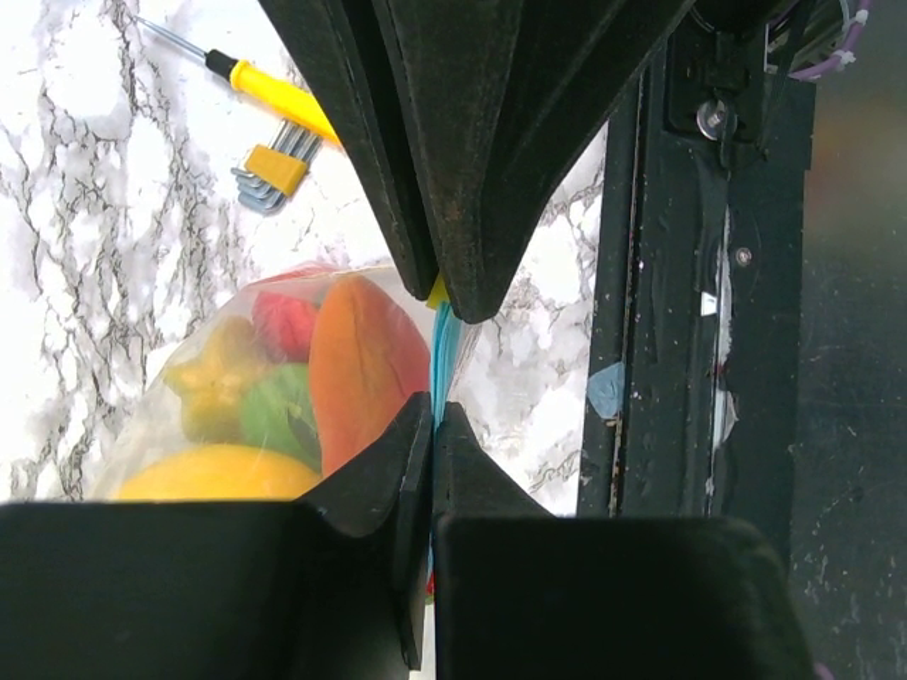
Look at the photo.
Input: Is the yellow-handled screwdriver at (281, 95) beyond where the jaws end up after a 45 cm advance along their pointing direction? True or false?
Output: False.
